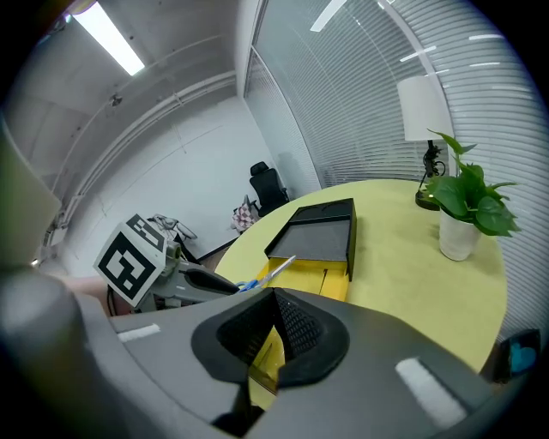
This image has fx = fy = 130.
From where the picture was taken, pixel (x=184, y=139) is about 1.82 m away.
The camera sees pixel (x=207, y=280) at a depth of 0.19 m.
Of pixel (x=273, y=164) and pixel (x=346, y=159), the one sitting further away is pixel (x=273, y=164).
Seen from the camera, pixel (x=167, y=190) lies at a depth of 1.99 m.
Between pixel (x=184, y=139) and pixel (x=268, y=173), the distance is 1.67 m.
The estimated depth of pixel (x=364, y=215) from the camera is 0.39 m.
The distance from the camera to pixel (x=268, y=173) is 2.16 m.
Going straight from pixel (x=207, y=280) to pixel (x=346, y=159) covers 1.02 m.
